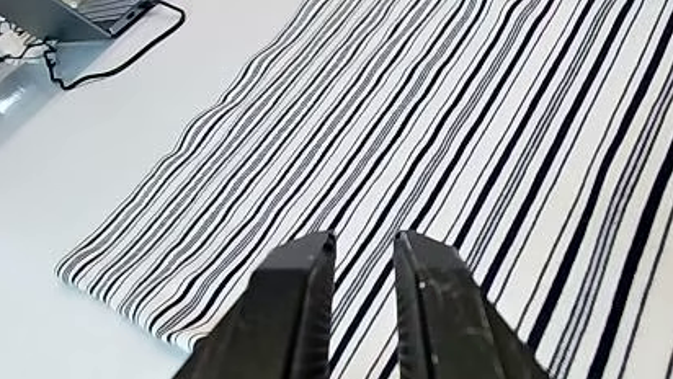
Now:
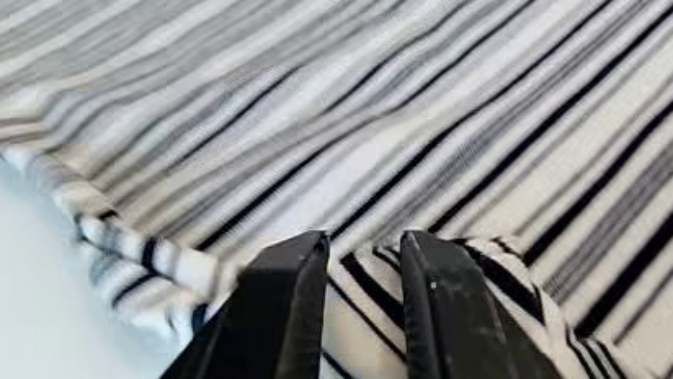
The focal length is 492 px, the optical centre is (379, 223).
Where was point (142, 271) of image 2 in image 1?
hidden
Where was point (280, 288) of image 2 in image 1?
on the gripper
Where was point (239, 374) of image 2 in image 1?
on the gripper
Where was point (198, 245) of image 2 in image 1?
hidden
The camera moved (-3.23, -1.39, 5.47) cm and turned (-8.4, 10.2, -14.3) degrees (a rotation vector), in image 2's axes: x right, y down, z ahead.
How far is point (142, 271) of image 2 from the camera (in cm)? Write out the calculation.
Same point in image 1: hidden, so can't triangulate
Depth by eye ≈ 13.1 cm
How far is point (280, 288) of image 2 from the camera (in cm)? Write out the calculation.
Same point in image 1: it moves with the camera, so can't triangulate
Depth by eye ≈ 7.3 cm
